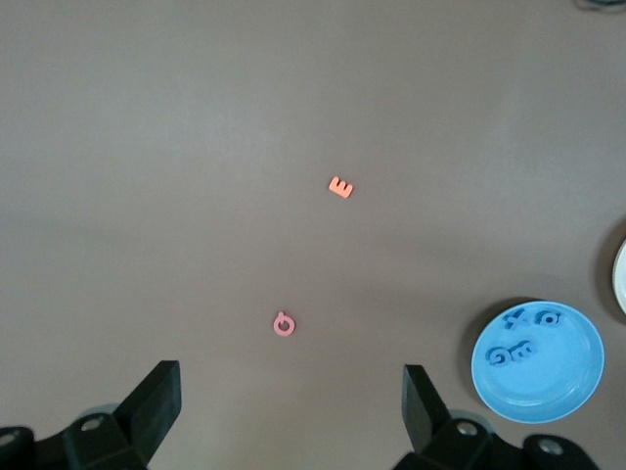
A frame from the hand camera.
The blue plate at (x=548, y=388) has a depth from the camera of sixty centimetres.
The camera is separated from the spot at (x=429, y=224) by fifty-seven centimetres.
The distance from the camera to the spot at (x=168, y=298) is sixty centimetres.
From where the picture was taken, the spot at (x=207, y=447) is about sixty-four centimetres away.
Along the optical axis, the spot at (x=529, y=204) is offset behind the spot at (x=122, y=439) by forty-six centimetres.
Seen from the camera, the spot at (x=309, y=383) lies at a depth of sixty-one centimetres.
